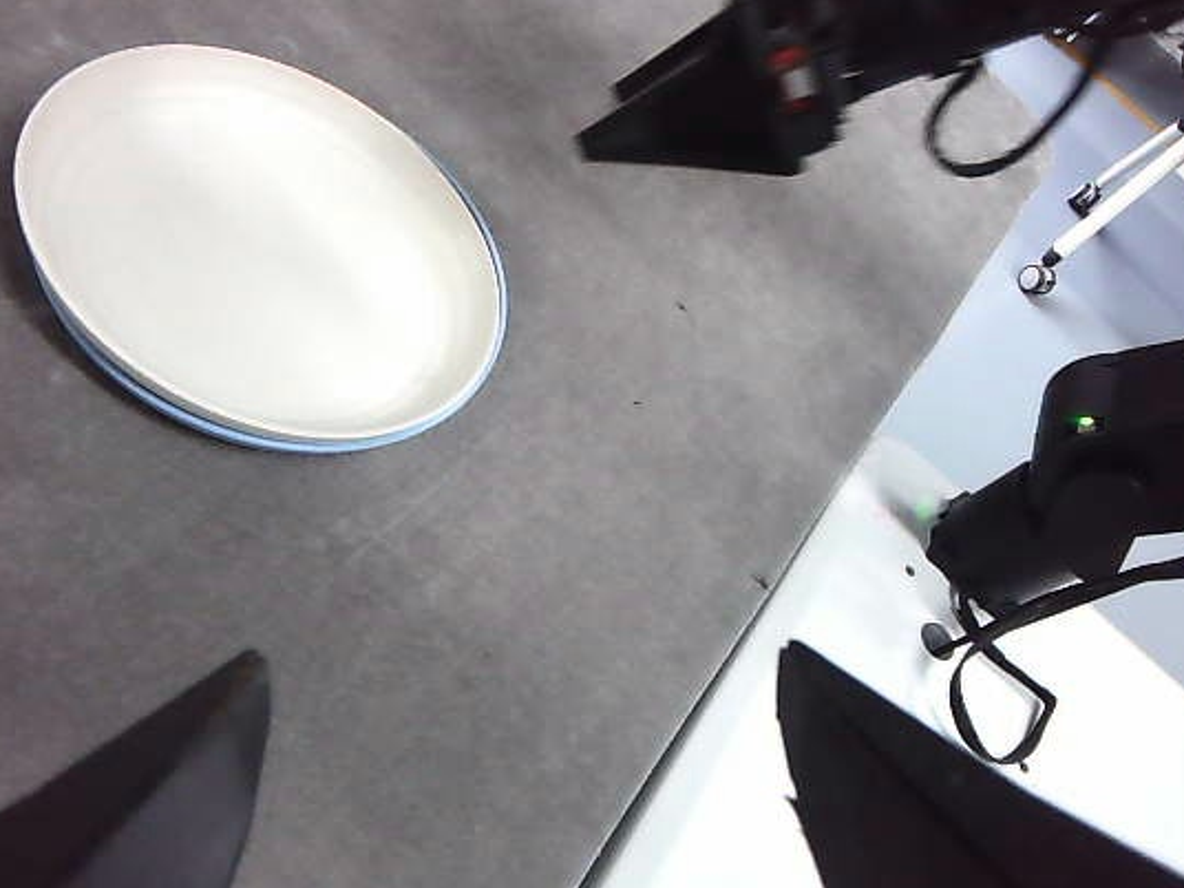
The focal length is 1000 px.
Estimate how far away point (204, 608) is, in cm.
36.1
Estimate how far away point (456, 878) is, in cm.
35.3
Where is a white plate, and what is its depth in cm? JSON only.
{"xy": [261, 257], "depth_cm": 44.5}
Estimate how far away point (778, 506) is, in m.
0.511
